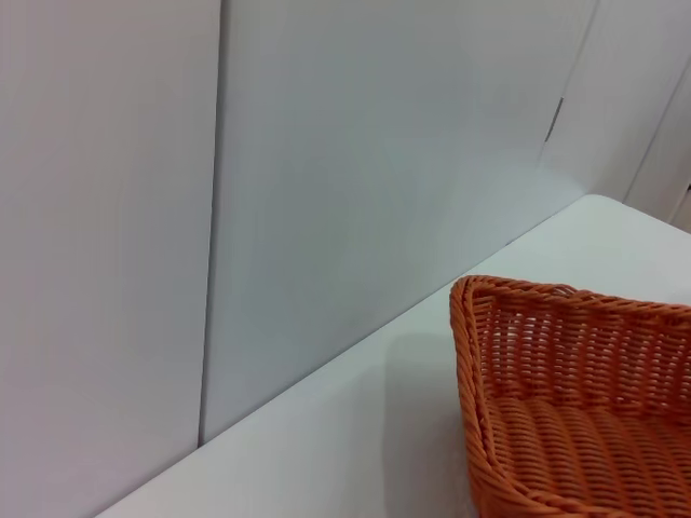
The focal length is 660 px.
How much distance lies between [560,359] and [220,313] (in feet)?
1.085

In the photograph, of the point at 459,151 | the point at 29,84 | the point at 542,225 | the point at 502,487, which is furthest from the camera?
the point at 542,225

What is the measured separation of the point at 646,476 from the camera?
53.0 cm

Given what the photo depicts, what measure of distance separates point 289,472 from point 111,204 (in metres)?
0.256

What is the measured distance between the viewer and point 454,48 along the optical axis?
46.2 centimetres

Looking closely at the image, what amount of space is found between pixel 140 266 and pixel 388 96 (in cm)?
19.7

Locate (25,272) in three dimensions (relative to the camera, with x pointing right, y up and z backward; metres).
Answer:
(-0.130, -0.004, -0.277)

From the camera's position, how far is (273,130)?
13.92 inches

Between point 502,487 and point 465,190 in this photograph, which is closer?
point 502,487

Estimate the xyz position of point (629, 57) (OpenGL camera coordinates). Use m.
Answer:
(0.355, 0.249, -0.810)

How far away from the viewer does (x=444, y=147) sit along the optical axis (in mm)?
533

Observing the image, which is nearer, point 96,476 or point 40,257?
point 40,257

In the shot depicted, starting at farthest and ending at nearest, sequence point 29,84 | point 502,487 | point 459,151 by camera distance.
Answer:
point 459,151, point 502,487, point 29,84

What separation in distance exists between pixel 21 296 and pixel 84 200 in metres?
0.049

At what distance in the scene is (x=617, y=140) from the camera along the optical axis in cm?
95.9

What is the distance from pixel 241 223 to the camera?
373 millimetres

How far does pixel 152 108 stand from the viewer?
28.3cm

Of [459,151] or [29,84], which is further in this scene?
[459,151]

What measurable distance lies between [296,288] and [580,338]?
10.83 inches

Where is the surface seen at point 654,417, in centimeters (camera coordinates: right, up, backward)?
(28.4, -14.0, -59.7)

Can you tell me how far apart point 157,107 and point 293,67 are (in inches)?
3.36

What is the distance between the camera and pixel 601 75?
29.82 inches

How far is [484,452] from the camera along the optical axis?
1.284 feet
